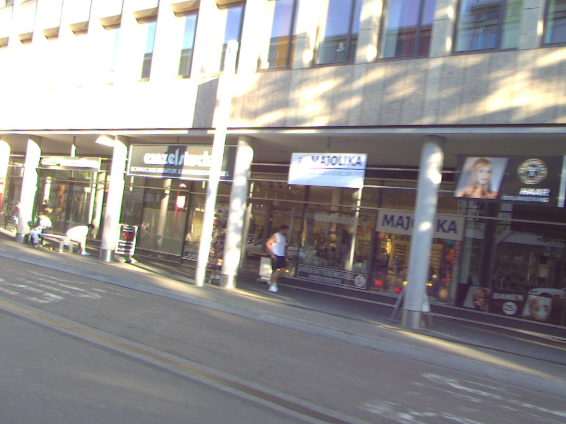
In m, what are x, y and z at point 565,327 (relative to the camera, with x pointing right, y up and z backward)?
(6.57, -2.58, -10.56)

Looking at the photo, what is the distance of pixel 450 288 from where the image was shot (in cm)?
1292

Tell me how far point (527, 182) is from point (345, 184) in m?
3.88

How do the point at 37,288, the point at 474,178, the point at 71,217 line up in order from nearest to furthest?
the point at 474,178, the point at 37,288, the point at 71,217

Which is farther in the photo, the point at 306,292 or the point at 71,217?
the point at 71,217

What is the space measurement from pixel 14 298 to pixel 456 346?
25.2ft

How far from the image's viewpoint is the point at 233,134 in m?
12.7

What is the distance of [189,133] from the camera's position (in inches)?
539

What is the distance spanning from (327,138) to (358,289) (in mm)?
4635

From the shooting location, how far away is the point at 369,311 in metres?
11.5

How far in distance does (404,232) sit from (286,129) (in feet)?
14.4

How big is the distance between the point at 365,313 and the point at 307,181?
332 centimetres

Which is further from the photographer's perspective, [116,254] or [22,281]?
[116,254]

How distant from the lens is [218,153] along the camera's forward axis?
1227 cm

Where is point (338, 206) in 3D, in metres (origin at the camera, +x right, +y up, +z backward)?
(1.97, 0.19, -16.80)

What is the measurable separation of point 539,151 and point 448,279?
14.4 feet

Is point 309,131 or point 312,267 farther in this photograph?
point 312,267

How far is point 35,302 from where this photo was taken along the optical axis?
8.59 metres

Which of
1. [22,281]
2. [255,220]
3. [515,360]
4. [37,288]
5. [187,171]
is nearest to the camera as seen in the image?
[515,360]

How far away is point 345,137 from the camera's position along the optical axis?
11.1m

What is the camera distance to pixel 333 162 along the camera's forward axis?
441 inches

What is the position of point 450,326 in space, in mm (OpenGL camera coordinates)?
(3817, -2499, -10566)

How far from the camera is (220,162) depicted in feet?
40.5
